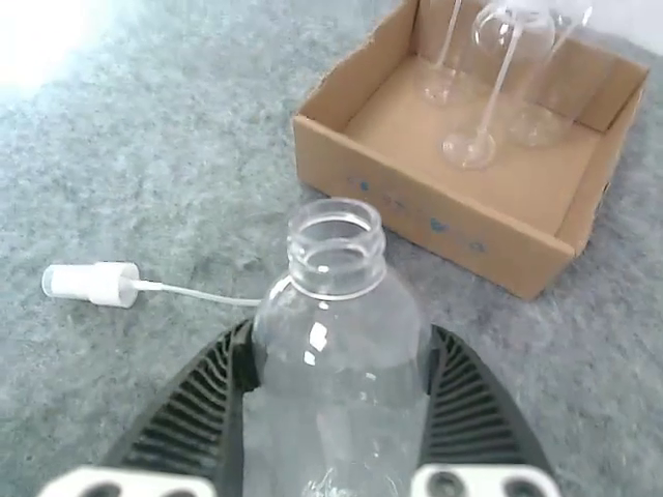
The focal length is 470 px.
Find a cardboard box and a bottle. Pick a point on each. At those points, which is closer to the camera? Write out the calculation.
Cardboard box: pixel (512, 222), depth ~ 22.5 cm
Bottle: pixel (342, 333), depth ~ 10.8 cm
Comparison: 10.8 < 22.5
Closer: bottle
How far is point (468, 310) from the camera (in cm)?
25.6
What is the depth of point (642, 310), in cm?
26.3
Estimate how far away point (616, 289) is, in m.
0.268
